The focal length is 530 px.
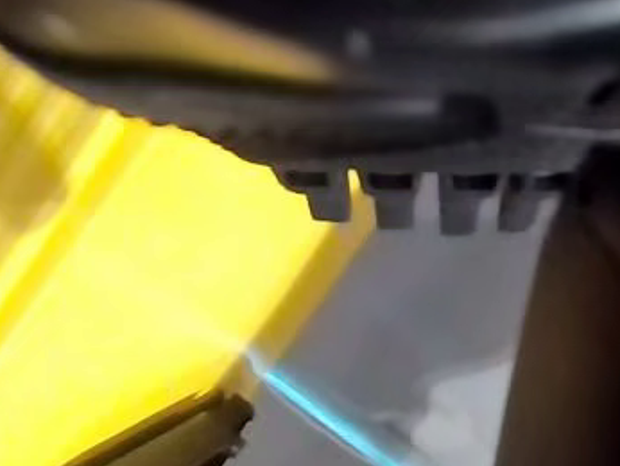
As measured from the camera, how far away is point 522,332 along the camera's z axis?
0.067 metres

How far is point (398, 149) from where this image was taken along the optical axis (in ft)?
0.215

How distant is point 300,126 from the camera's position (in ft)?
0.204

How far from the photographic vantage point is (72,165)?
0.155m

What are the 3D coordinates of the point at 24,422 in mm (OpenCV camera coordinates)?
(-102, 70, 220)

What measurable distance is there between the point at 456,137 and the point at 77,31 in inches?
1.45

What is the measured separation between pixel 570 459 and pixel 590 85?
0.126 ft

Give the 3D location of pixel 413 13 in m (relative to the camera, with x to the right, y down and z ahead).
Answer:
(0.008, -0.018, 0.044)

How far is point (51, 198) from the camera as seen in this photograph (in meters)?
0.158

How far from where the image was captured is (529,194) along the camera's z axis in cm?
11.1

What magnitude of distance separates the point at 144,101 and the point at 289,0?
0.024 m

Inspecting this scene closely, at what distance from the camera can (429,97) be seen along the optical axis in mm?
51

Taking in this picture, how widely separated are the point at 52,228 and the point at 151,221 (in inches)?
1.71

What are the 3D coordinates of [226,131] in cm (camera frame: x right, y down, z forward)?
(-0.9, -1.2, 7.0)

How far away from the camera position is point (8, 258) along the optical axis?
0.163 m

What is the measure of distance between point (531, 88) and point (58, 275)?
0.542 ft

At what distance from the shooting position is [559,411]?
0.054 m

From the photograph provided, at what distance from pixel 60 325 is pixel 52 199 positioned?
5.9 cm
